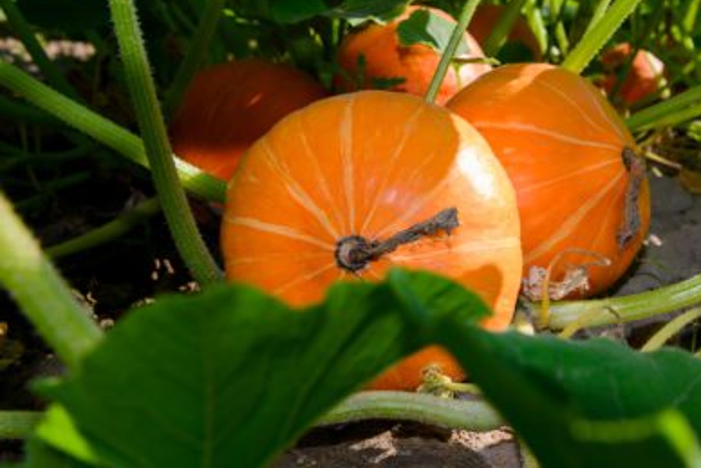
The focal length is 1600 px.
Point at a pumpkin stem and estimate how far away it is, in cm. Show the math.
Position in the image: (374, 250)
Opposite edges: (336, 261), (456, 217)
Span in pixels = √((456 − 336)² + (261 − 217)²) = 128 px
Physical span ≈ 8.1 cm
Distance from the camera = focal length × physical span / span in pixels = 1600 × 8.1 / 128 = 101.2 cm
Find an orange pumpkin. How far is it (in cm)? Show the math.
Position in the image: (369, 203)
Opposite edges: (232, 188), (517, 228)
Span in pixels = √((517 − 232)² + (228 − 188)²) = 288 px
Physical span ≈ 18.8 cm
Distance from the camera = focal length × physical span / span in pixels = 1600 × 18.8 / 288 = 104.4 cm
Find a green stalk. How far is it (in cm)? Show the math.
Position in the image: (416, 411)
Opposite edges: (320, 418), (501, 418)
Span in pixels = 501 − 320 = 181 px
Physical span ≈ 10.8 cm
Distance from the camera = focal length × physical span / span in pixels = 1600 × 10.8 / 181 = 95.5 cm
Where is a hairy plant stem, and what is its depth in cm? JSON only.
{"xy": [689, 102], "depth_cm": 126.8}
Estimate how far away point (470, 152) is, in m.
1.066
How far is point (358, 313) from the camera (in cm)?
73.6
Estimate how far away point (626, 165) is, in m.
1.176
